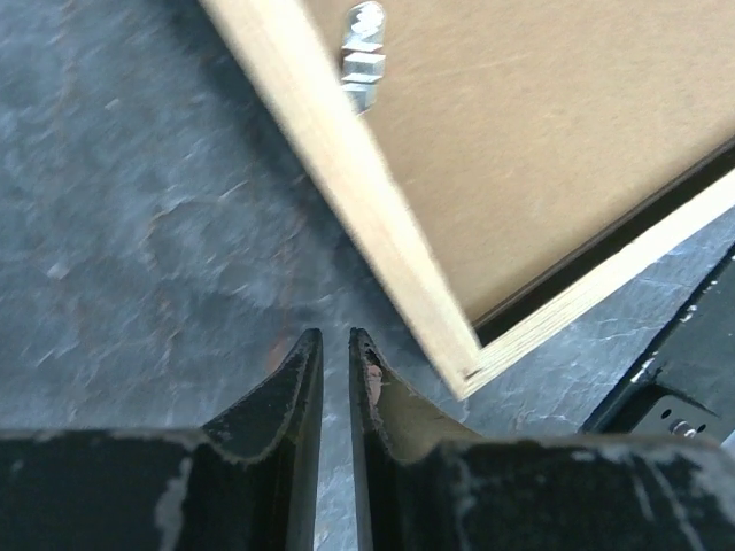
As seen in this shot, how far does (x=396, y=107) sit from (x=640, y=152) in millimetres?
90

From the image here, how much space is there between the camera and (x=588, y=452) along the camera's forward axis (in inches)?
1.33

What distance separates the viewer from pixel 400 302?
13.9cm

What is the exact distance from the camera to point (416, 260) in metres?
0.14

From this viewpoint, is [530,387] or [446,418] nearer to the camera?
[446,418]

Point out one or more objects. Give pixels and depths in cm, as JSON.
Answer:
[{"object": "wood rail", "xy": [386, 230], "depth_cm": 13.0}]

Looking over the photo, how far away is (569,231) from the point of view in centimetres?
16.7

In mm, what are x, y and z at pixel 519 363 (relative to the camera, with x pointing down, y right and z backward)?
(35, 61, -202)

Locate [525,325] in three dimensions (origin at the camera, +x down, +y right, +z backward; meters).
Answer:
(0.016, 0.050, -0.162)

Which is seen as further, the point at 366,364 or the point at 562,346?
the point at 562,346

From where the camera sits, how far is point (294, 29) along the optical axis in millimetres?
101

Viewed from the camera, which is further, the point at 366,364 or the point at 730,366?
the point at 730,366

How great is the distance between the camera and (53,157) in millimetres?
106

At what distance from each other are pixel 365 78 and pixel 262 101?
0.083ft

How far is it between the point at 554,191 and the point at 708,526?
0.451ft

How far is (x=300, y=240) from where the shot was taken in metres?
0.14

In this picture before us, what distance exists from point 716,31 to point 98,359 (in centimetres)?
20.2

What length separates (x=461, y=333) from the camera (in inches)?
5.99
